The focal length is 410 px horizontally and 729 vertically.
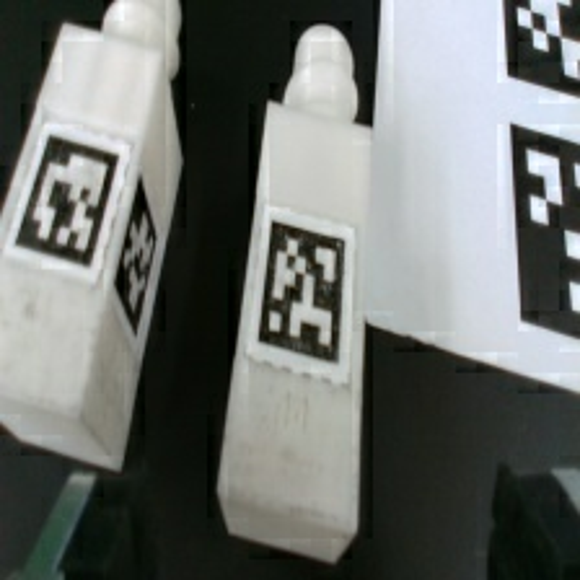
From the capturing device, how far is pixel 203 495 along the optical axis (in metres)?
0.117

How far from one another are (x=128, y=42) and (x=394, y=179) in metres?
0.093

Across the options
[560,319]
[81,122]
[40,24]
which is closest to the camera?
[81,122]

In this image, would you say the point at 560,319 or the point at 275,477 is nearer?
the point at 275,477

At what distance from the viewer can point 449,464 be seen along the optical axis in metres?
0.123

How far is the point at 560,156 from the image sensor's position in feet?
0.519

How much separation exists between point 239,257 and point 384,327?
50 millimetres

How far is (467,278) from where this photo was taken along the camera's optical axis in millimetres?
141

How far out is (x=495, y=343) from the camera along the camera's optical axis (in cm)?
13.5

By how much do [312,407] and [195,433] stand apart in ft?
0.145

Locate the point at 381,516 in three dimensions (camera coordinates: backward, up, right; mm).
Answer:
(-118, -38, 25)

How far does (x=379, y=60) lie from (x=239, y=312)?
0.083m

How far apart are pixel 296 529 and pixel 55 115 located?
0.090m

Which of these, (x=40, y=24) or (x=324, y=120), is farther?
(x=40, y=24)

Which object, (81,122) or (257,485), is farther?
(81,122)

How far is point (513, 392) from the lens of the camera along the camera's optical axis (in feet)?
0.429

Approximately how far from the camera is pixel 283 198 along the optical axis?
0.362 feet

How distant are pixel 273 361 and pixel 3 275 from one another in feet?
0.218

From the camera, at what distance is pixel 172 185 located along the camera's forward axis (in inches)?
5.44

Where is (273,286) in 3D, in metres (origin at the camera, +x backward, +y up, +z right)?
(-0.102, 0.000, -0.005)

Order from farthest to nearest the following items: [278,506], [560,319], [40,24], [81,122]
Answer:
[40,24]
[560,319]
[81,122]
[278,506]

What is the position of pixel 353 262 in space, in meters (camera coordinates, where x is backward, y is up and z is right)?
(-0.106, 0.003, 0.015)

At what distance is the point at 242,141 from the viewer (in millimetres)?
151
